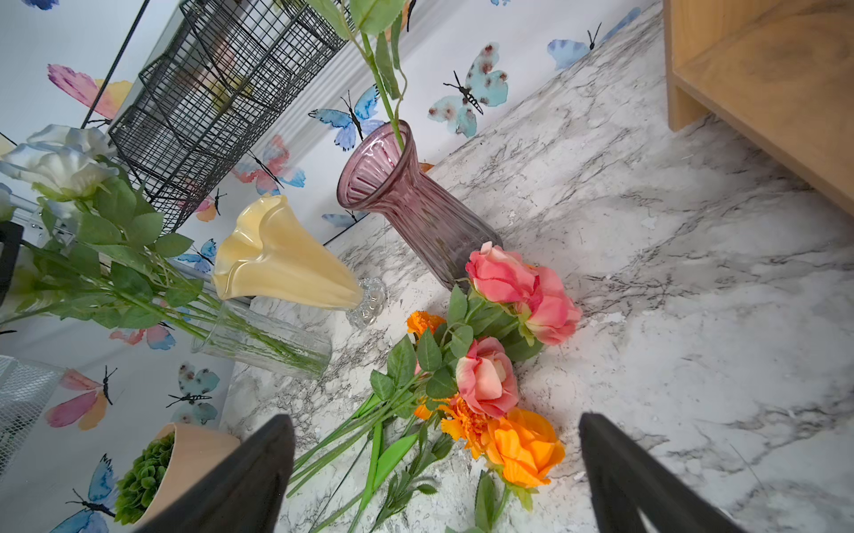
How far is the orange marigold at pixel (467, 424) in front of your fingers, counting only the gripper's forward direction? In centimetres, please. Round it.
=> Around 13 cm forward.
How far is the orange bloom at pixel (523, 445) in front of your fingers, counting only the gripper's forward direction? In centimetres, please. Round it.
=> Around 10 cm forward.
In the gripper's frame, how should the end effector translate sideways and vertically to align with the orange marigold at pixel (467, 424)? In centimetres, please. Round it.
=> It's 4 cm to the right and 17 cm down.
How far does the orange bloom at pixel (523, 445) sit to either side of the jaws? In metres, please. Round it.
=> 0.08 m to the right.
